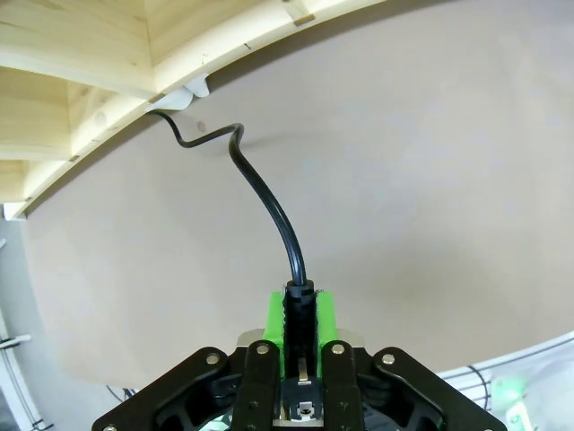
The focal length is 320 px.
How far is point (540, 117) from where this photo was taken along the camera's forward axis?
0.257 metres

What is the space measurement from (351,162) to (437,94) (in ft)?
0.393

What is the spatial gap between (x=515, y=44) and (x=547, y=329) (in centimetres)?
32.1

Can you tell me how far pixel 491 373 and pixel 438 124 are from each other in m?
0.374

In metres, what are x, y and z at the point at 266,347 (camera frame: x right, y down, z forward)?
(-0.007, 0.042, 0.103)

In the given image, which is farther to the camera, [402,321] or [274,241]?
[274,241]

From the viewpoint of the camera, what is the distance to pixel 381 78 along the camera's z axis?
315 millimetres

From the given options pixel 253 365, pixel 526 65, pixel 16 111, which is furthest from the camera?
pixel 16 111

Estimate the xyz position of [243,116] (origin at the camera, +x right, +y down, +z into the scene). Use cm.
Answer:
(-5.2, -12.7, 37.2)

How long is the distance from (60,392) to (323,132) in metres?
2.848

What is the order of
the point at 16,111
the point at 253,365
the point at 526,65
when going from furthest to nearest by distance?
the point at 16,111 → the point at 526,65 → the point at 253,365

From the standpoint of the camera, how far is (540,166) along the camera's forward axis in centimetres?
26.3

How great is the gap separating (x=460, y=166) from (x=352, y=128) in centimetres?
12.0

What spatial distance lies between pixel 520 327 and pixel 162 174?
1.595 ft

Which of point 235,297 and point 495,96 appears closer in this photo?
point 495,96

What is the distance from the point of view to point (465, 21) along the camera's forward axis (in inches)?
10.75

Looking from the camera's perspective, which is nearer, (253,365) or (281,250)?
(253,365)

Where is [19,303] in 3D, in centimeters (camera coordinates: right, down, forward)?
(-228.1, 69.1, 201.9)

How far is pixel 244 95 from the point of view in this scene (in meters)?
0.369

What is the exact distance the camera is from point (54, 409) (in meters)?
2.021

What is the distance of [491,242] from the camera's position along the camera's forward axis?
28.9 centimetres

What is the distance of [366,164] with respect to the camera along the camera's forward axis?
1.080ft

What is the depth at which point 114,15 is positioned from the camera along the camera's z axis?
0.932 feet
